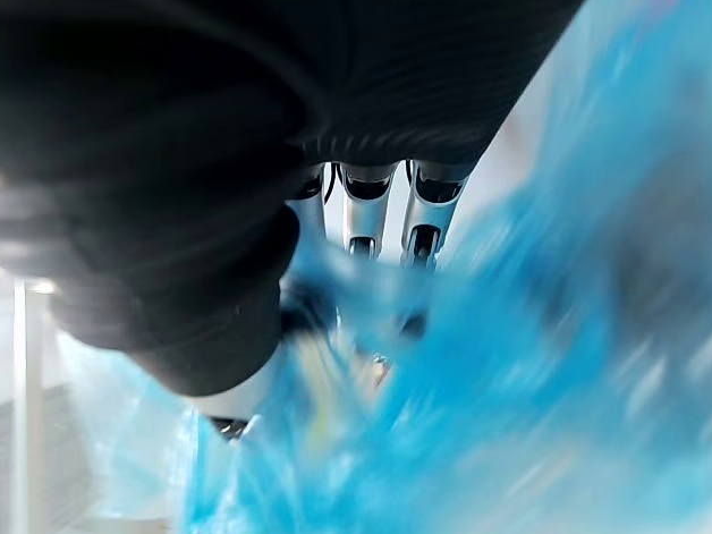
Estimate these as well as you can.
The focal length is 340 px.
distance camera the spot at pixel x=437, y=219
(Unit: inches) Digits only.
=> 5.0
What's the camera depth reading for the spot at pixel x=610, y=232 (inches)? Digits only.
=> 6.8
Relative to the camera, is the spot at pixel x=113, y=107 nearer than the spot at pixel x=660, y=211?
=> yes
